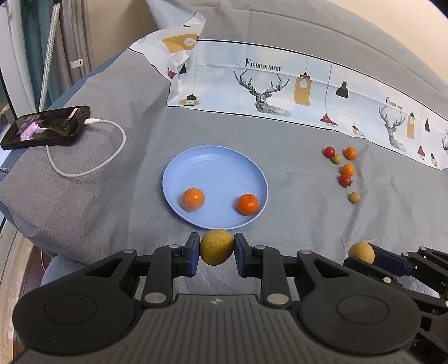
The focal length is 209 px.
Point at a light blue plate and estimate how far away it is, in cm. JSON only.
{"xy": [213, 165], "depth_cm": 42.8}
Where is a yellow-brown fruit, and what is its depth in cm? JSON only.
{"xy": [216, 247], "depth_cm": 12.9}
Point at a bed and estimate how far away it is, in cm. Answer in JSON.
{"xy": [294, 33], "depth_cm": 52.0}
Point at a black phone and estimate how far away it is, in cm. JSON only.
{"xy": [45, 127], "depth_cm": 21.2}
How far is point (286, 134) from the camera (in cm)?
55.2
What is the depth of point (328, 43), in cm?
52.0
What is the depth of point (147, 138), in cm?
43.3
